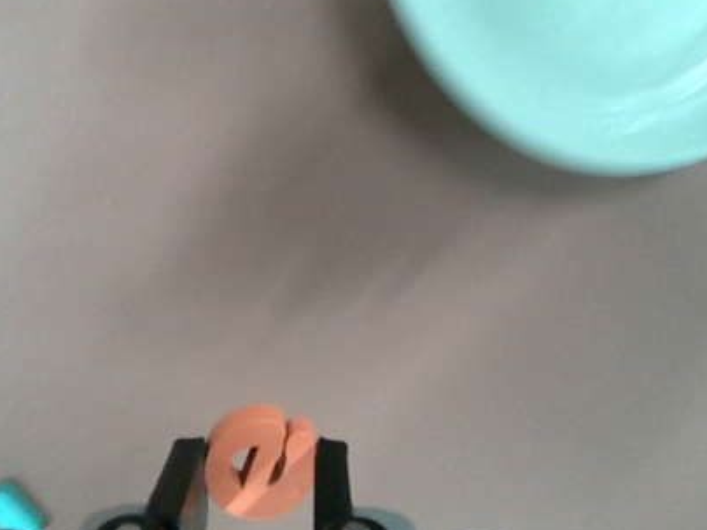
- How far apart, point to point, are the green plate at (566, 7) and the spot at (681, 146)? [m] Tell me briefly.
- The distance is about 0.063 m.
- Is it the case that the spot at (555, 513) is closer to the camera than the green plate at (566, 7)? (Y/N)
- N
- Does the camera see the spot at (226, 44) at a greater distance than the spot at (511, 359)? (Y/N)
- N
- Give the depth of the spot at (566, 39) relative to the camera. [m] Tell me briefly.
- Close to 0.235 m.
